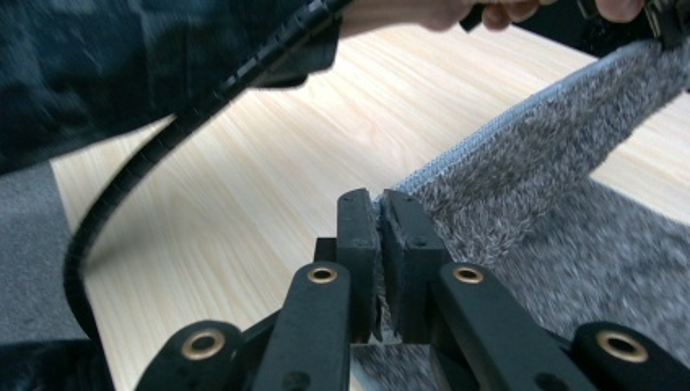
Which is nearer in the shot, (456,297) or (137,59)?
(456,297)

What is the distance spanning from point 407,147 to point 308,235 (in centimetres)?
13.0

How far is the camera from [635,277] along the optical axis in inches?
8.88

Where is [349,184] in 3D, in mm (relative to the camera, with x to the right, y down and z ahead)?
(4, -8, 288)

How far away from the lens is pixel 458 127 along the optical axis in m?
0.345

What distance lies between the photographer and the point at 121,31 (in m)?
0.157

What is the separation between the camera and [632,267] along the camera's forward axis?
0.756 ft

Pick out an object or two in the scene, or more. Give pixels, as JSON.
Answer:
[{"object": "towel", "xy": [528, 163]}]

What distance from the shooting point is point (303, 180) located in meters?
0.291

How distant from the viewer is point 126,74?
0.547ft

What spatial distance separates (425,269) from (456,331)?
0.017 metres

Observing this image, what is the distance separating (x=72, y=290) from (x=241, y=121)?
0.195m

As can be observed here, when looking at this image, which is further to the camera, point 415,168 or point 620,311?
point 415,168

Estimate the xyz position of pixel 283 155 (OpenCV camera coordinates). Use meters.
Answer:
(-0.053, -0.035, 0.311)

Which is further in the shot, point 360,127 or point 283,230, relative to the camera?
point 360,127

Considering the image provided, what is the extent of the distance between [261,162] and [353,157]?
8.0 centimetres

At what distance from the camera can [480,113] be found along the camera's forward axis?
36.4 centimetres

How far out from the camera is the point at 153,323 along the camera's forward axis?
20.7cm
